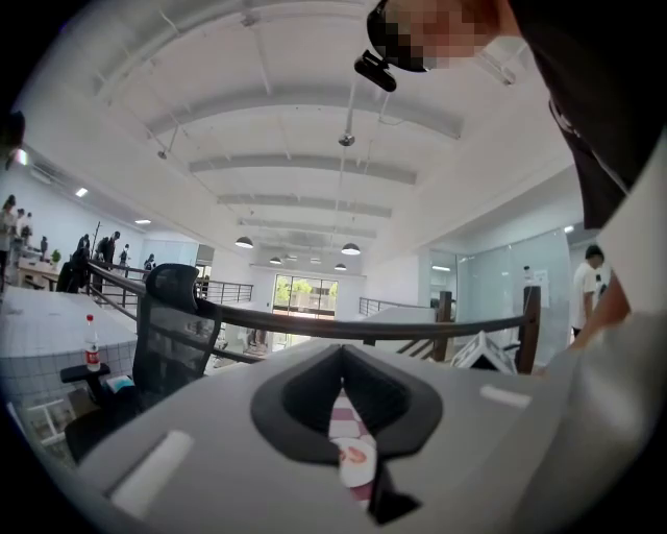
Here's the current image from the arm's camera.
The point at [304, 183] — depth?
Around 3.45 m
What distance is there between the point at [201, 258] and the point at [430, 158]?
Around 6.68 m
How big is the depth gap between the point at [336, 215] and the point at [273, 141]?
Around 1.88 m
Find the distance between the point at [473, 214] and the camera.
Around 1.66 m
What distance separates the point at [264, 324] from the camera?
Around 0.62 m
